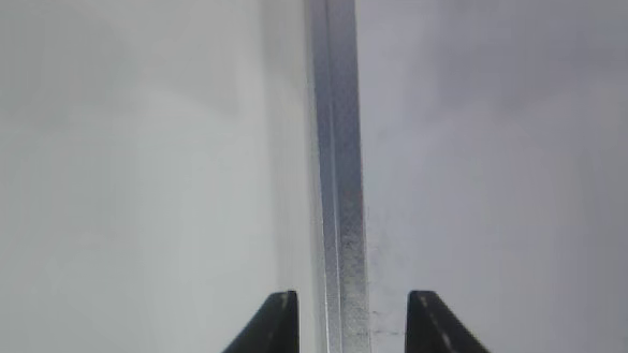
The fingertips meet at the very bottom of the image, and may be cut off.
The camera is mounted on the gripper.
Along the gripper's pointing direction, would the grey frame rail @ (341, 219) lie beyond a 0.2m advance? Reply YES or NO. NO
